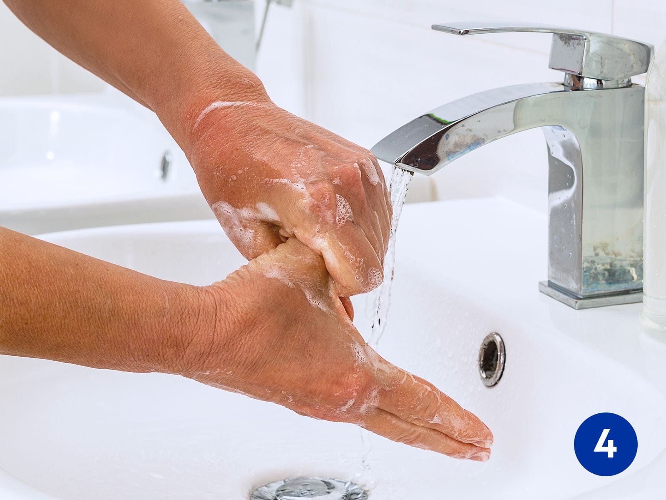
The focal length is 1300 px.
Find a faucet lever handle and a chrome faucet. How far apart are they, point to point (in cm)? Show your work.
Faucet lever handle: at (574, 49), depth ≈ 73.8 cm
Chrome faucet: at (575, 155), depth ≈ 76.6 cm
Offset in the image plane ≈ 5.8 cm
Depth offset = 76.6 − 73.8 = 2.8 cm
Total distance = √(offset in the image plane² + depth offset²) = √(5.8² + 2.8²) = 6.4 cm
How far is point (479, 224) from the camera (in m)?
0.972
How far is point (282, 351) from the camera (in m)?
0.638
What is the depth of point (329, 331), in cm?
66.1
